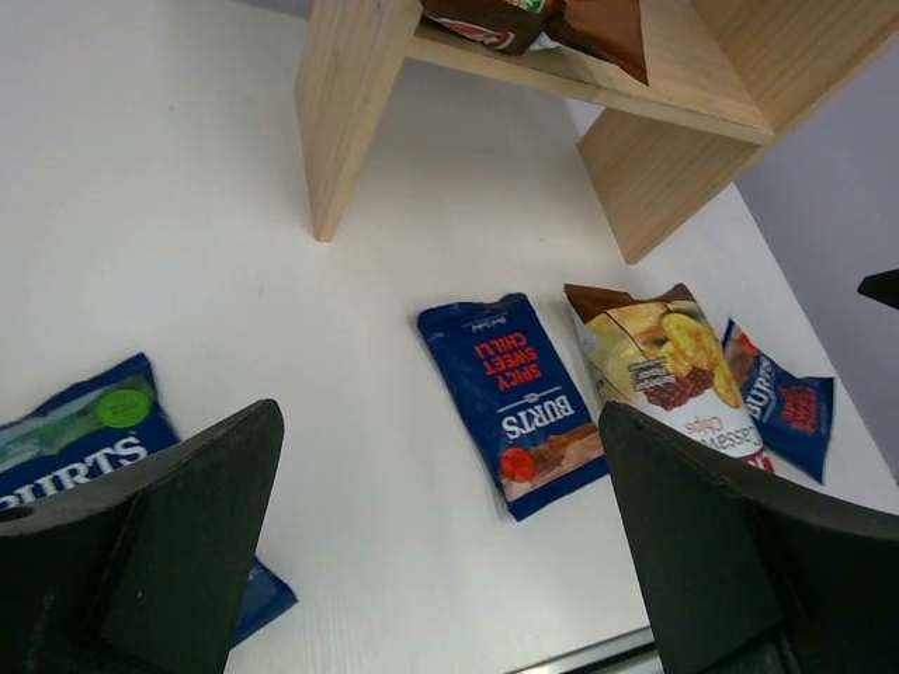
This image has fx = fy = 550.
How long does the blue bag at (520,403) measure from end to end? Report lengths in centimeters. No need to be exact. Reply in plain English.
That's around 20 centimetres.
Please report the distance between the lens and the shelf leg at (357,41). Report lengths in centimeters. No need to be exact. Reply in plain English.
Roughly 39 centimetres from the viewpoint.
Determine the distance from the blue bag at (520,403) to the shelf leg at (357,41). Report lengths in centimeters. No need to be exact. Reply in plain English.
About 31 centimetres apart.
